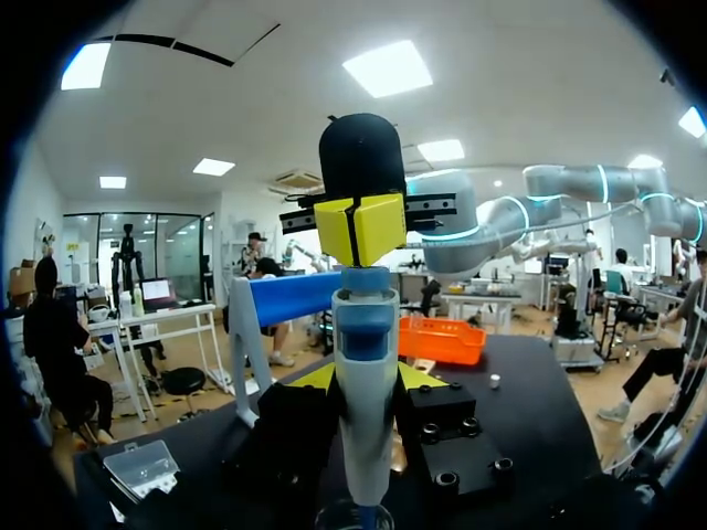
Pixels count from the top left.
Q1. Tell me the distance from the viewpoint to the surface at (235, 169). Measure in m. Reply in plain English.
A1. The camera is separated from the surface at (235, 169) by 3.191 metres.

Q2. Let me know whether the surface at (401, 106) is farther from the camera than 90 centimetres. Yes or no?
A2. Yes

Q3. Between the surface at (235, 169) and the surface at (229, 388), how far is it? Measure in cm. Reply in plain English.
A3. The distance separating the surface at (229, 388) and the surface at (235, 169) is roughly 333.3 centimetres.

